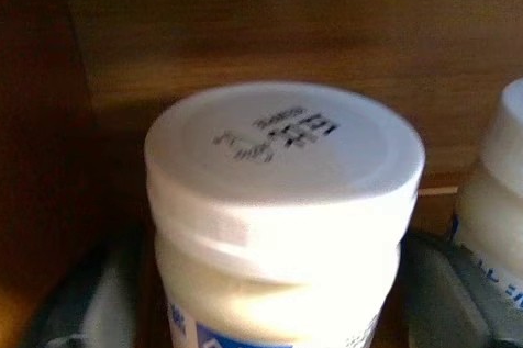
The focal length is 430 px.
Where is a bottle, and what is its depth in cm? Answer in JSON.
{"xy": [284, 226], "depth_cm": 6.5}
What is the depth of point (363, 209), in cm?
6.7
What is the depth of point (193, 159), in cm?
7.1
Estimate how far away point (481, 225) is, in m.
0.104
